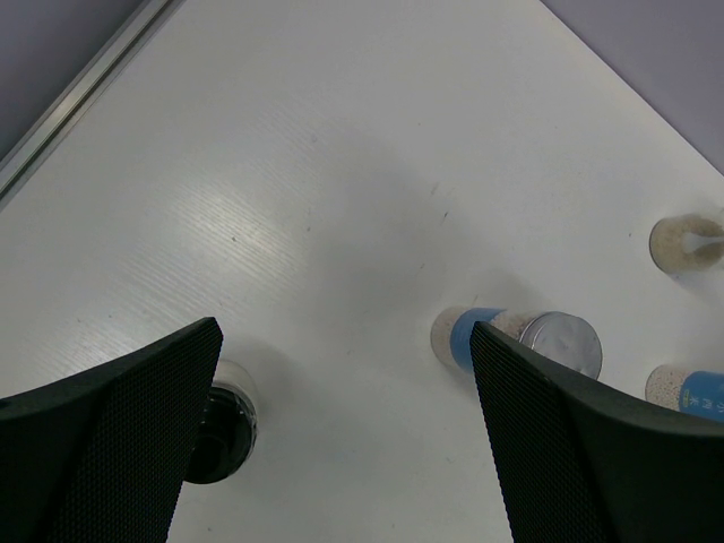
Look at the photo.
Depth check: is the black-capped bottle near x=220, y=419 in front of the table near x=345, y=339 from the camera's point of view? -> Yes.
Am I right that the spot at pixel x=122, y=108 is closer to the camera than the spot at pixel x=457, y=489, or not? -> Yes.
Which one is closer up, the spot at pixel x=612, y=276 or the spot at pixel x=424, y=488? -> spot at pixel x=424, y=488
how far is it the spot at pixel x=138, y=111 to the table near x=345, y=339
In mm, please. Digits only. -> 256
